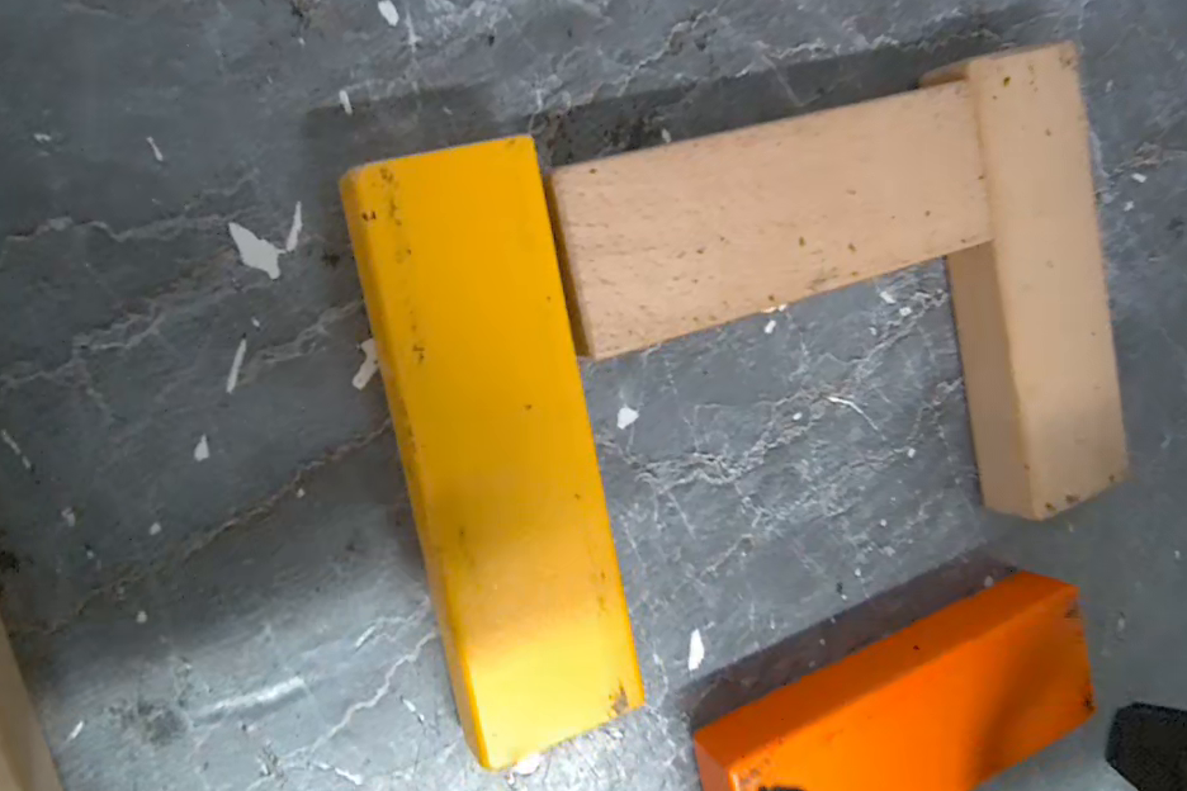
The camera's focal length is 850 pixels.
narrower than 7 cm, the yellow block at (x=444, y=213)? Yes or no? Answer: yes
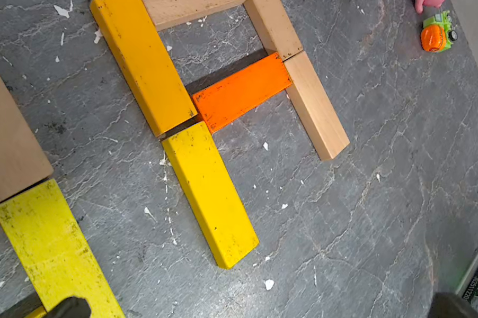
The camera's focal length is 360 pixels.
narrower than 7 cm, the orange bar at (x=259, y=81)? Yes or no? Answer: yes
